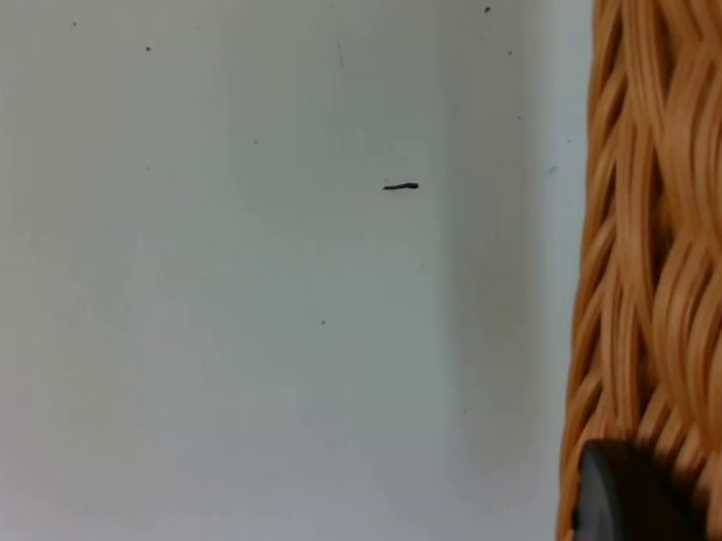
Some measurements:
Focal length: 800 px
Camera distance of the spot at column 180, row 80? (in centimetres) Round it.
25 centimetres

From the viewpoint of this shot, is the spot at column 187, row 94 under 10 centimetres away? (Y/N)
N

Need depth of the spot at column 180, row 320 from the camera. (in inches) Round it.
11 inches

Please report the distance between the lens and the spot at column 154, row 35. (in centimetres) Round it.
25 centimetres

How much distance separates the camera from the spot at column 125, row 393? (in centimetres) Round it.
26 centimetres

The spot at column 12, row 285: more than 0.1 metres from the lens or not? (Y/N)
Y

